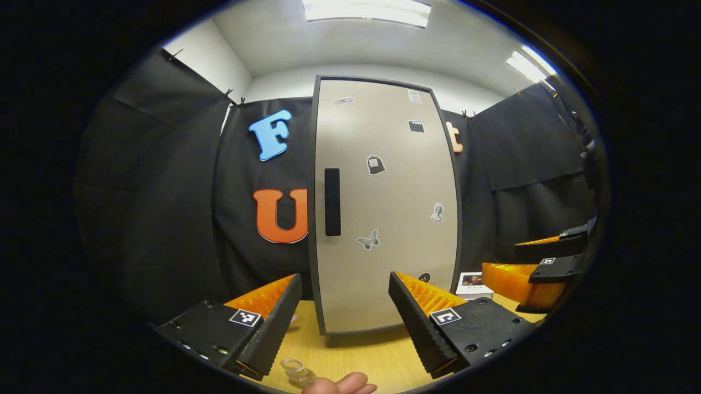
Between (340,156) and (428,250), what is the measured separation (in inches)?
13.07

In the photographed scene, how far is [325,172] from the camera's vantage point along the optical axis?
1.204 feet

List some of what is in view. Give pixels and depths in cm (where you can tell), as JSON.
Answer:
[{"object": "tall grey cabinet", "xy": [383, 219], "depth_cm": 37.6}, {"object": "wooden table", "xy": [361, 355]}]

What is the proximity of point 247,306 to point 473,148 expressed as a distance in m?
1.426

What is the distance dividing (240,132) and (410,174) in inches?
40.47

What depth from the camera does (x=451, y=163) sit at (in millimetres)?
422

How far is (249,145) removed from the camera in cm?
86.7

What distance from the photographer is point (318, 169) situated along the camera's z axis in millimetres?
366

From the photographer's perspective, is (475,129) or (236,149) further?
(475,129)

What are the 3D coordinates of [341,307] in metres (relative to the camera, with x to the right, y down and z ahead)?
(-0.016, 0.291, 0.340)

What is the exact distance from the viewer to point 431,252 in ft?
1.269

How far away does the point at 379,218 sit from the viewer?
0.375 m

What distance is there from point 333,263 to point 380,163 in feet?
0.894

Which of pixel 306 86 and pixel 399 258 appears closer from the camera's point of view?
pixel 399 258

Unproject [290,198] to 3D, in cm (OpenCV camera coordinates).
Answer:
(-28.1, -0.2, 82.0)

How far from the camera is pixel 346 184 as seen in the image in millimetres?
371

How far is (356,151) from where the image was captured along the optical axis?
383 millimetres

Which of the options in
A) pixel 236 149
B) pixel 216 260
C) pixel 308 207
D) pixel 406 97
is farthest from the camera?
pixel 236 149
